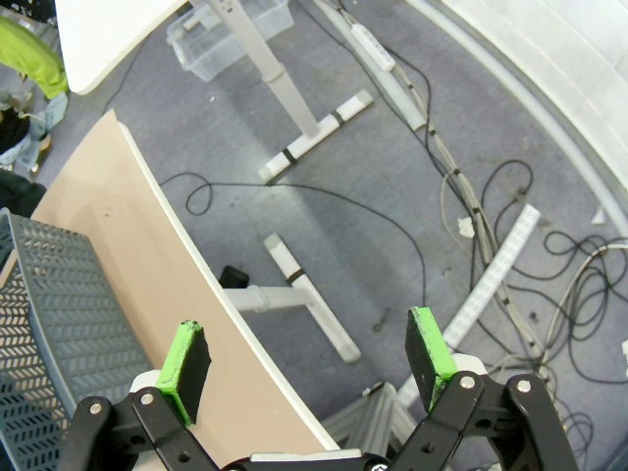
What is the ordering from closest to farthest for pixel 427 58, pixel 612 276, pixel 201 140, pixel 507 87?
pixel 612 276 < pixel 507 87 < pixel 427 58 < pixel 201 140

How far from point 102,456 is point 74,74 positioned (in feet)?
2.051

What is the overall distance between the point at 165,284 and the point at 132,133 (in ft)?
4.953

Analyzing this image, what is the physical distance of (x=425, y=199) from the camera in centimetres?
114.6

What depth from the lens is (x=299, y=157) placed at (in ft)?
4.194

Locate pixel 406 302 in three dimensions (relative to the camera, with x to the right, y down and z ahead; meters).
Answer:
(0.300, 0.191, 1.122)

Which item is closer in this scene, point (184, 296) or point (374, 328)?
point (184, 296)

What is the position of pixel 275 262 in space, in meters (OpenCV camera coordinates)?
(-0.138, 0.066, 1.259)

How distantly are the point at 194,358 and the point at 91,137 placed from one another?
17.18 inches

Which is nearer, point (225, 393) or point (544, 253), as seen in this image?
point (225, 393)

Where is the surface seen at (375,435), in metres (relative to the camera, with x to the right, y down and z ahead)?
(0.136, 0.424, 0.707)

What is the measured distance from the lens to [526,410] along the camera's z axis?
7.6 centimetres

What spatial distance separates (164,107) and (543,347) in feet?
6.032

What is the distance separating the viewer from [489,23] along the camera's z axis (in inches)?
39.11

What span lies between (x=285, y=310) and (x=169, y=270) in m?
0.901

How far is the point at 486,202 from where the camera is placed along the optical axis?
3.574 ft

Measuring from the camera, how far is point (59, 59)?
1635 millimetres

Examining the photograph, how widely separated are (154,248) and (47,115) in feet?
7.475

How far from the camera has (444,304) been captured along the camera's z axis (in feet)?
3.568

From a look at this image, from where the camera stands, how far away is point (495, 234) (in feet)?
3.513

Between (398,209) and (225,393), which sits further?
(398,209)

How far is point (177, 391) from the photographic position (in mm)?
99

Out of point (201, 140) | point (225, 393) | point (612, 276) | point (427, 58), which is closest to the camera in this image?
point (225, 393)
